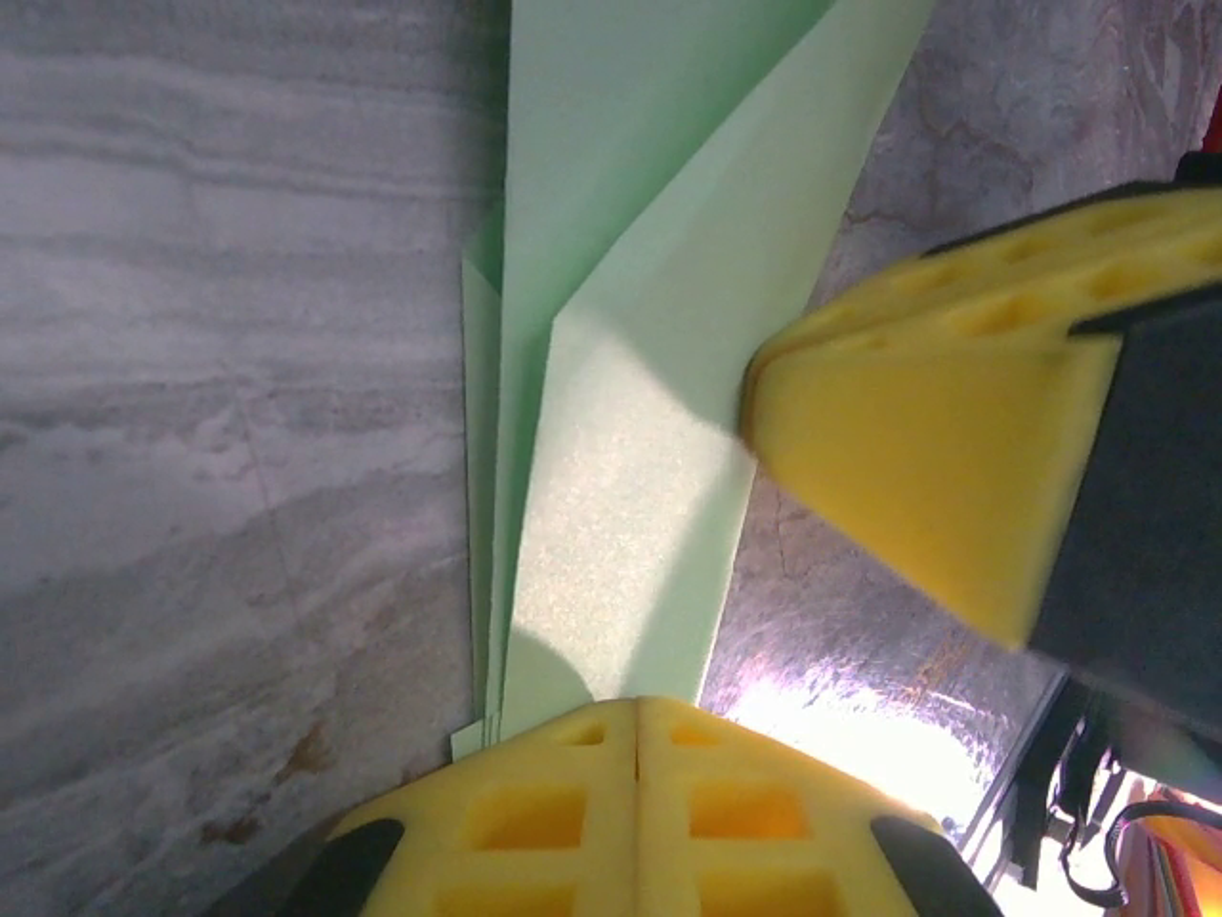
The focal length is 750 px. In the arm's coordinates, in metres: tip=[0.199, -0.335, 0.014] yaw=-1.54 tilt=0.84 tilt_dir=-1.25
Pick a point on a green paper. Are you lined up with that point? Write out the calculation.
Green paper: at (642, 469)
Going straight down, the gripper lands at: (615, 732)
Gap right in the image ≈ 0.002 m
Gap up in the image ≈ 0.034 m
Image right, in the arm's axes = (cos(yaw), sin(yaw)) = (cos(-1.54), sin(-1.54)) = (0.031, -1.000)
Image up, in the arm's axes = (-sin(yaw), cos(yaw)) = (1.000, 0.031)
Move = gap right × image right + gap up × image up = 0.002 × (0.031, -1.000) + 0.034 × (1.000, 0.031) = (0.034, -0.001) m
Goal = tip + move = (0.199, -0.335) + (0.034, -0.001) = (0.233, -0.336) m
Distance to move = √(0.034² + (-0.001)²) = 0.034 m
Lined up (within 0.02 m)? 0.034 ≥ 0.02, so no
